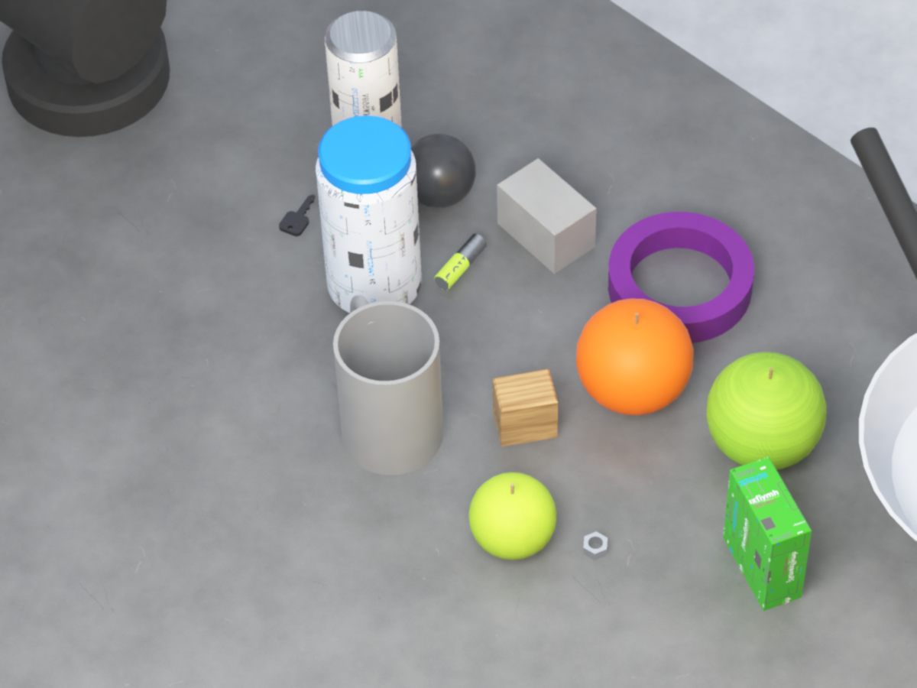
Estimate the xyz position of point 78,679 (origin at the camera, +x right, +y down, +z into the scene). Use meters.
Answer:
(-0.255, 0.226, 1.760)

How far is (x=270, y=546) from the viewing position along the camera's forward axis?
1823 mm

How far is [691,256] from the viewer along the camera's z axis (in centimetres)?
197.6

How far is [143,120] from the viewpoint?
2074mm

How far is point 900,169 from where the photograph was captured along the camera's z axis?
2.83 meters

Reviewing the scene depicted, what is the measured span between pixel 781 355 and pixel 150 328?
46.9 centimetres

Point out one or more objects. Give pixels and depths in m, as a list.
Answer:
- jar (369, 212): 1.845 m
- box (546, 215): 1.943 m

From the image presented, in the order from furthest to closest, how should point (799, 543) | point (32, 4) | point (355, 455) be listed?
point (32, 4) → point (355, 455) → point (799, 543)

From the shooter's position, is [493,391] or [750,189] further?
[750,189]

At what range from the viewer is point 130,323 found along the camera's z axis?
194.8 centimetres

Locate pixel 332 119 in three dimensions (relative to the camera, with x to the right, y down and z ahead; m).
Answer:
(-0.097, -0.172, 2.009)

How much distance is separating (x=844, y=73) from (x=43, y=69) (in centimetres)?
115.0

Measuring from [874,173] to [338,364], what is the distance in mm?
439

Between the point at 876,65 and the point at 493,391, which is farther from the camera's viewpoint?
the point at 876,65

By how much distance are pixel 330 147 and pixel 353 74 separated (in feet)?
0.37

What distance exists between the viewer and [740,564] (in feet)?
5.90

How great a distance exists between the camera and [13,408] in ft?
6.24

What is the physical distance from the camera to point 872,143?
6.379 ft
